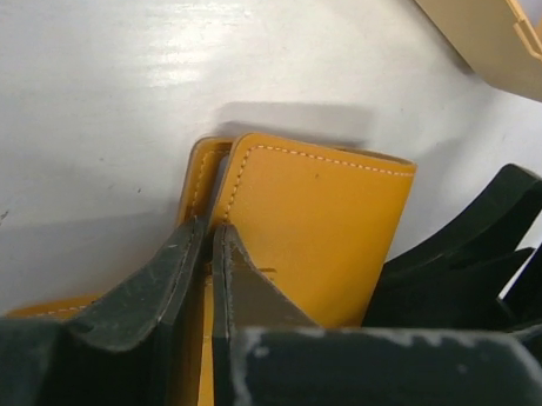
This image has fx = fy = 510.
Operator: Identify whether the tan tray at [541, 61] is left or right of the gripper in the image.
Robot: Right
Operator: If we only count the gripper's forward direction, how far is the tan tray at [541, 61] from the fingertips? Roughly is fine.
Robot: 0.05 meters
